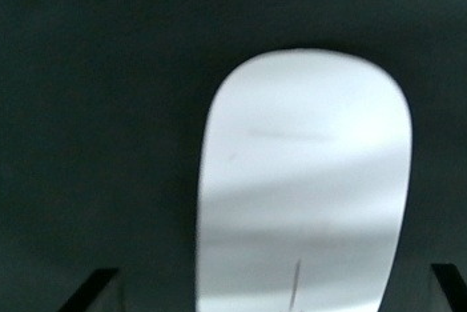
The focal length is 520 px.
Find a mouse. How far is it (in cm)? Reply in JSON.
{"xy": [304, 203], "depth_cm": 14.6}
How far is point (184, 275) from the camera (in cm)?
18.0
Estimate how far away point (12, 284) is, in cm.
17.5
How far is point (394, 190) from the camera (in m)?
0.149
